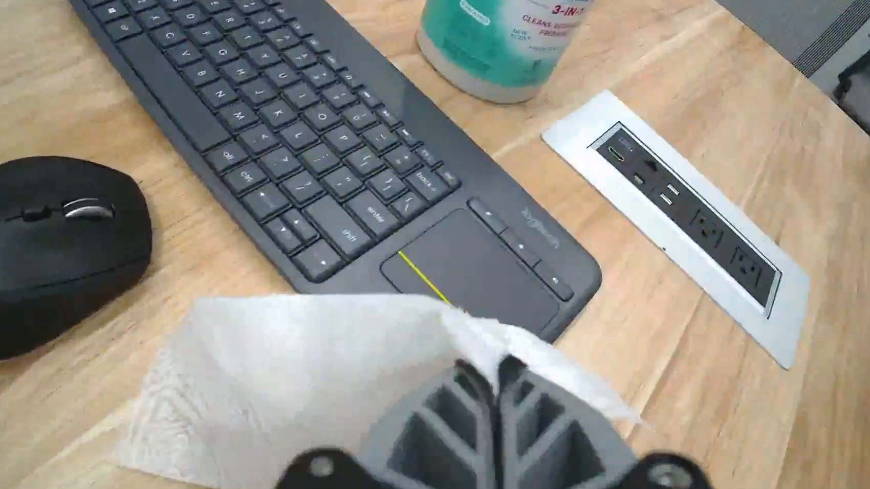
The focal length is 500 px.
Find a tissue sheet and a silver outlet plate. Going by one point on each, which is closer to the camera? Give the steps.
Tissue sheet: pixel (256, 382), depth ≈ 14.2 cm
Silver outlet plate: pixel (774, 325), depth ≈ 35.5 cm
Compare the depths: 14.2 < 35.5
Closer to the camera: tissue sheet
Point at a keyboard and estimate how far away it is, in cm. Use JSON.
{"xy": [338, 167], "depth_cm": 25.4}
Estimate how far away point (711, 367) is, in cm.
30.6
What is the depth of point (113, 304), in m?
0.188
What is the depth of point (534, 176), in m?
0.336
